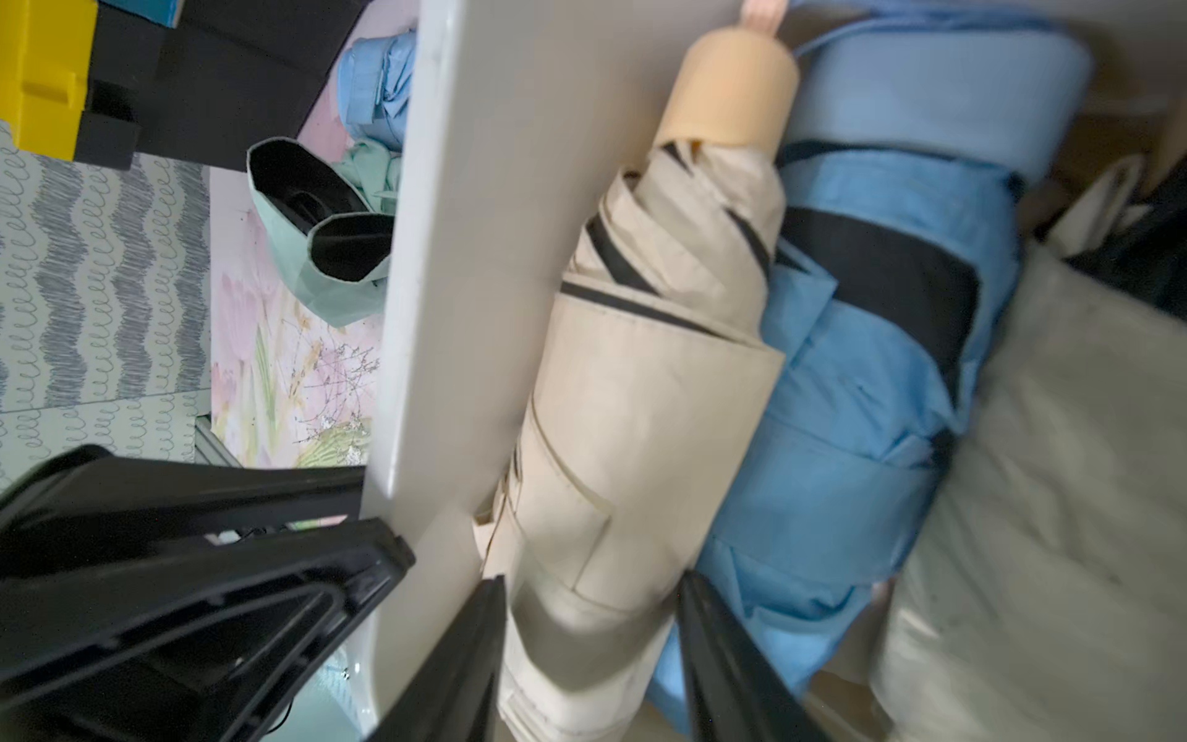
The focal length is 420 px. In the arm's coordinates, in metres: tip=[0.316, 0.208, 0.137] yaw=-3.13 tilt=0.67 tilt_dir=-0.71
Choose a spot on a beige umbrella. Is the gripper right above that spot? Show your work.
Beige umbrella: at (657, 366)
Where the gripper would land: (590, 600)
Error right in the picture ~ 0.017 m
Error up in the picture ~ 0.051 m
Picture right, in the arm's axes = (cos(yaw), sin(yaw)) = (cos(-3.13), sin(-3.13)) = (-1.000, -0.012)
Picture up, in the arm's axes = (-sin(yaw), cos(yaw)) = (0.012, -1.000)
Move = error right * picture right + error up * picture up = 0.017 * (-1.000, -0.012) + 0.051 * (0.012, -1.000) = (-0.016, -0.051) m
Goal = tip + move = (0.316, 0.208) + (-0.016, -0.051) = (0.300, 0.157) m
Distance to move = sqrt((-0.016)**2 + (-0.051)**2) = 0.053 m
Lined up (within 0.02 m)? 0.053 >= 0.02, so no
